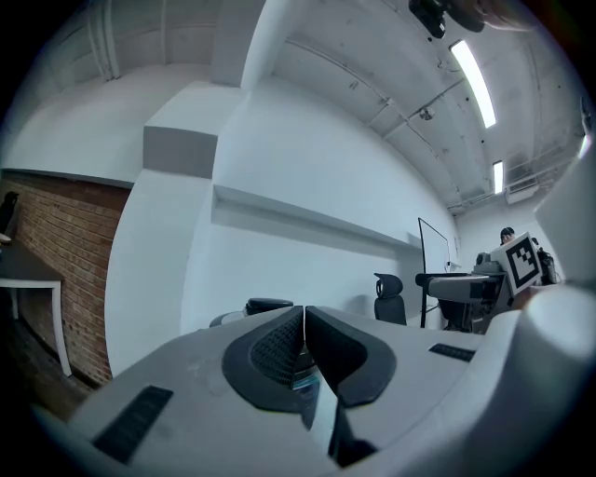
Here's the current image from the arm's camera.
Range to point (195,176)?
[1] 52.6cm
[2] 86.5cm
1
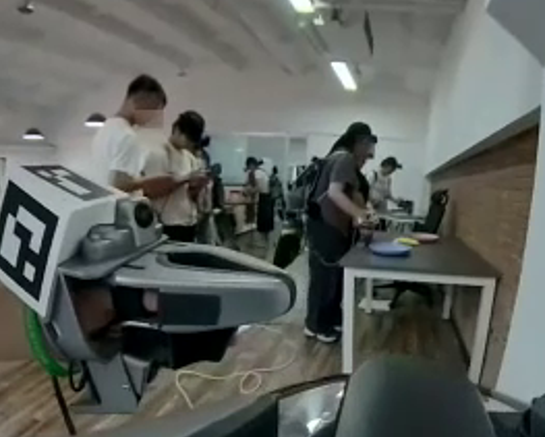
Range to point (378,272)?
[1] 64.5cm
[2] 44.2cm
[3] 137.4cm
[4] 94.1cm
3
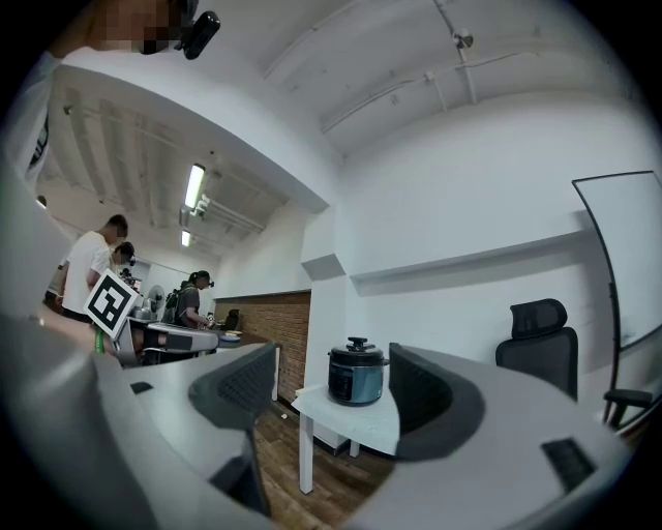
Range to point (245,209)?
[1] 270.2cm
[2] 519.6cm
1
